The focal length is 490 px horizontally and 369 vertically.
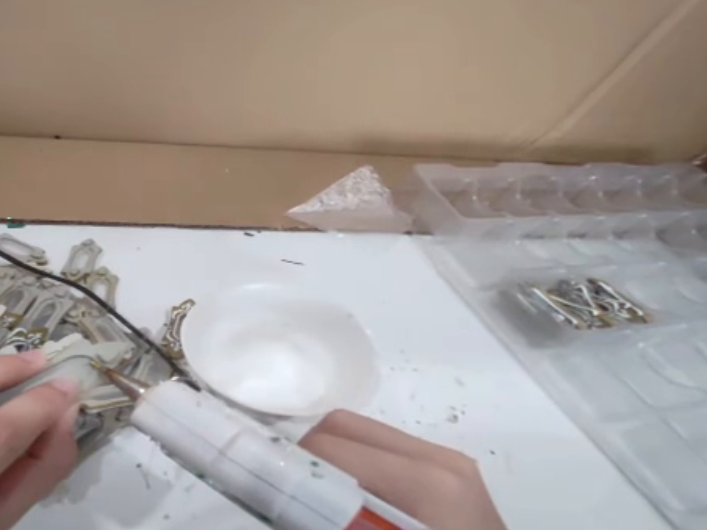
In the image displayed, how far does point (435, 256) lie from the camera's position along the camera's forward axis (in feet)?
1.566

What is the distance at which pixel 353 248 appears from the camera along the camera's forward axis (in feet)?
1.476

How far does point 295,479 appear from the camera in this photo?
128 millimetres

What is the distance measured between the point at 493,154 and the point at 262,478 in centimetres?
61.6

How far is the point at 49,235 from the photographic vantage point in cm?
34.2

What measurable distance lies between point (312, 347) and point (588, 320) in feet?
0.674

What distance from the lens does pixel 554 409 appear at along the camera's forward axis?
1.243ft

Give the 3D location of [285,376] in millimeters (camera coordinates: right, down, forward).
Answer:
(-40, 89, 294)

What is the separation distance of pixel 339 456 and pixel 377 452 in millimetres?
13

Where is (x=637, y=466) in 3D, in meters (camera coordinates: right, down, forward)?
(0.165, 0.165, 0.359)

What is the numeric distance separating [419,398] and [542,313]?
0.438 ft

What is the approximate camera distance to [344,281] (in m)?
0.414

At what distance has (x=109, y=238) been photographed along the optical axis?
36.7cm

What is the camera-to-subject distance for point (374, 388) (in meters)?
0.339

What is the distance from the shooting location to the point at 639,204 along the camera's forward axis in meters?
0.632

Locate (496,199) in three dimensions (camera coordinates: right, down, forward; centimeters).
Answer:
(12.8, -8.3, 54.7)

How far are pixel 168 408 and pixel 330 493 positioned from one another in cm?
5.5

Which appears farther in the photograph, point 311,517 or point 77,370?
point 77,370

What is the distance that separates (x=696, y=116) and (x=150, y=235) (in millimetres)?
630
